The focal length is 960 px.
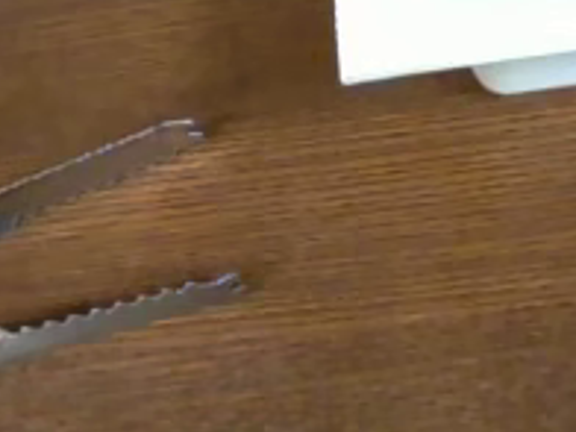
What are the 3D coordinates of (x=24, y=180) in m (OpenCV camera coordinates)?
(-0.061, -0.008, 0.227)

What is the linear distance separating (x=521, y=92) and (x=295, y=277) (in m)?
0.064

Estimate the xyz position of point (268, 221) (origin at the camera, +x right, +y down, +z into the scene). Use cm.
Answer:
(-0.4, 0.1, 20.8)

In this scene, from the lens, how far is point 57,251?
217mm

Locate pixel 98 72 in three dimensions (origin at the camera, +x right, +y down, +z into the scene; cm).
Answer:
(-4.6, -3.5, 23.9)

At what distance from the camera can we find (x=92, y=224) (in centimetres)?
21.8

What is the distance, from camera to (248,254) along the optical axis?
206mm

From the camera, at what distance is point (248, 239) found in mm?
207

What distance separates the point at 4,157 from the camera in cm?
23.3

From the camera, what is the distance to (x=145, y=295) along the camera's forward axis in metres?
0.207

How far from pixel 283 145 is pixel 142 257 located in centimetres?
4.0

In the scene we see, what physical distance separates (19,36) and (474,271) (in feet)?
0.441

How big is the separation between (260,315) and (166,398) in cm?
2.5

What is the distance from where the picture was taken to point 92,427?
19.6cm

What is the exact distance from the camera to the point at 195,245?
0.210 m

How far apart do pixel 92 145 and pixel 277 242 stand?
0.054 meters

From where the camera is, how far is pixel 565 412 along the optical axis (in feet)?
0.573

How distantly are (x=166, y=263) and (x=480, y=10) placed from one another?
88 millimetres
